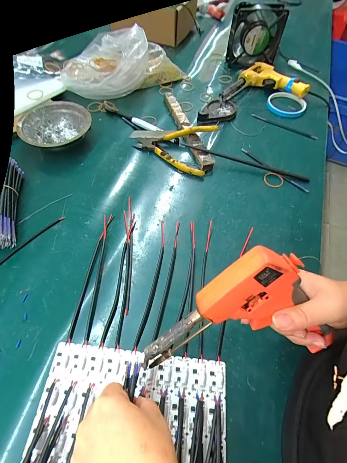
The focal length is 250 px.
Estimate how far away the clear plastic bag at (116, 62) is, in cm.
53.3
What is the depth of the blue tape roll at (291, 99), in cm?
56.6
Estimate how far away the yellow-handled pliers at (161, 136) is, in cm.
46.5
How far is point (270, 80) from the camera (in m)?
0.573
